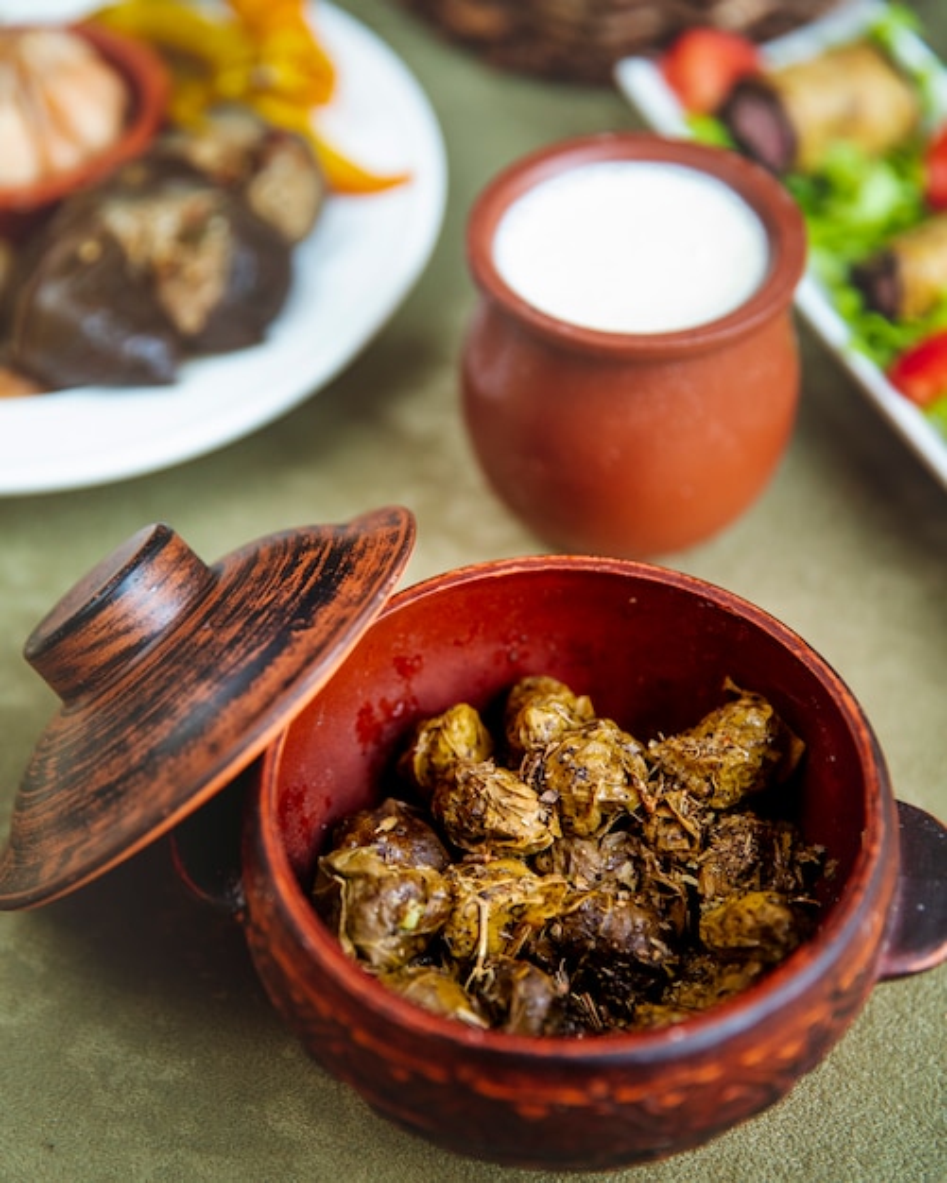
the red clay rim seen at (613, 1044) camera distance: 0.35 m
farther object (the white yogurt | the tomato slice seen at (707, 67)): the tomato slice
the red clay rim seen at (613, 1044) - width: 0.12 m
the tomato slice seen at (707, 67) grip opening: 0.03 m
width of the clay pot seen at (632, 390) in scene: 0.09 m
est. length of the white yogurt: 0.07 m
